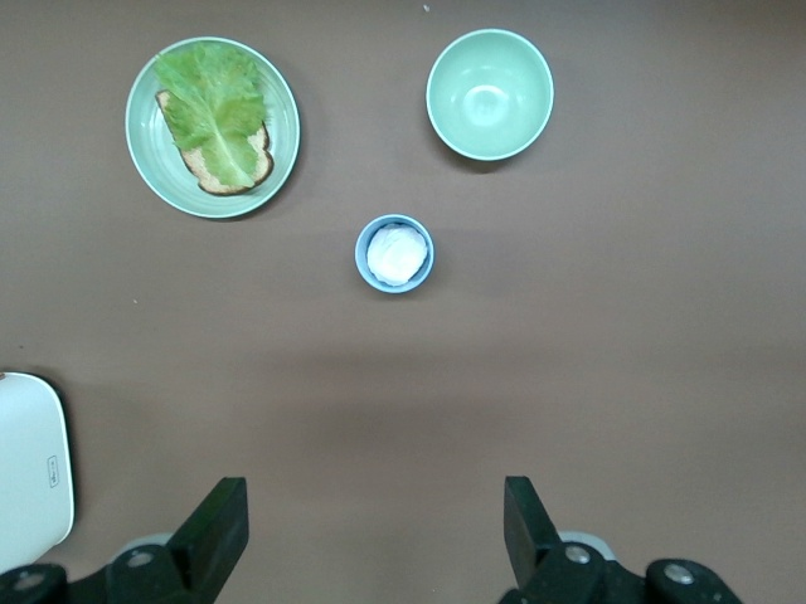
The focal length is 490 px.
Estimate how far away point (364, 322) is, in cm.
60.5
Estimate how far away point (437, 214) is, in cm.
58.6
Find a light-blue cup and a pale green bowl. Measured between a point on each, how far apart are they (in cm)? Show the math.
Light-blue cup: at (393, 219), depth ≈ 50.7 cm
Pale green bowl: at (491, 87), depth ≈ 55.1 cm
Offset in the image plane ≈ 19.3 cm
Depth offset = 55.1 − 50.7 = 4.4 cm
Distance = √(offset in the image plane² + depth offset²) = √(19.3² + 4.4²) = 19.8 cm
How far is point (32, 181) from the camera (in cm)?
58.7
